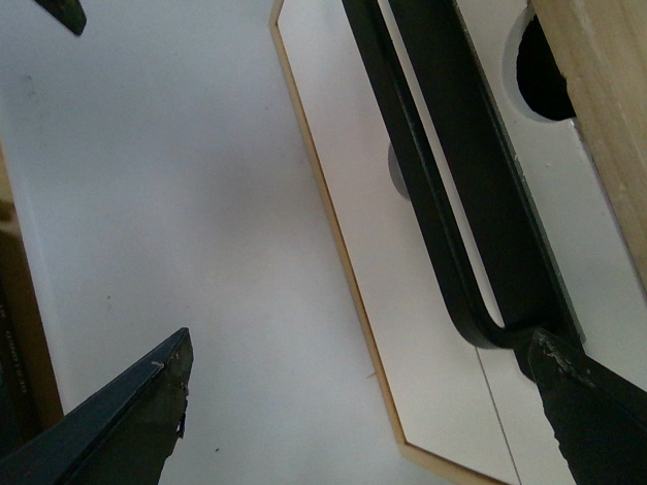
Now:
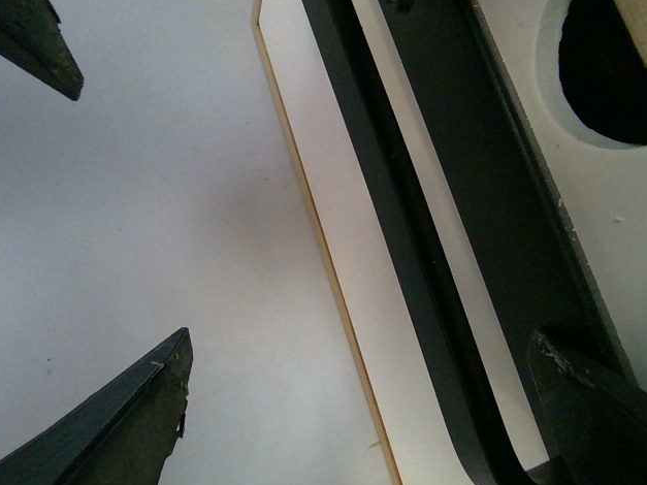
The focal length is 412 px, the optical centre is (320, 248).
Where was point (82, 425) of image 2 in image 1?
on the gripper
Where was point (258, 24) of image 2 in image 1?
[276, 24]
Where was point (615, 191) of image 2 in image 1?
[546, 148]
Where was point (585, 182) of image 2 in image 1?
[530, 143]
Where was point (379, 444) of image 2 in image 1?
[375, 374]
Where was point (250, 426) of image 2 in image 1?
[272, 356]
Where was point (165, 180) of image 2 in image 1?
[199, 153]
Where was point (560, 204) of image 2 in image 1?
[515, 158]
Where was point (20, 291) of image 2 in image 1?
[82, 240]
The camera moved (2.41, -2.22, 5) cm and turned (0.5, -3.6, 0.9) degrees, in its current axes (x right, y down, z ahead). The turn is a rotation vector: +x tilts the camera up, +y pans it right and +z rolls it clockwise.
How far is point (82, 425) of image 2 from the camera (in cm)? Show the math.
Match in image 1: it moves with the camera, so can't triangulate
Depth by eye ≈ 6.7 cm
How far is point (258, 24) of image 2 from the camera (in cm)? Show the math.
Match in image 1: (276, 24)
Lens distortion: small
With the camera's turn undone = (276, 24) rotated by (-0.5, 3.6, -0.9) degrees = (299, 30)
Shift in x = 299 - 258 = 41 px
Pixels from centre = 299 - 320 = -21 px
Depth = (focal length * move right - pixels from centre * move ahead) / shift = (412 * 2.41 - (-21) * 5) / 41 = (992.92 - (-105)) / 41 = 1097.92 / 41 = 26.8 cm
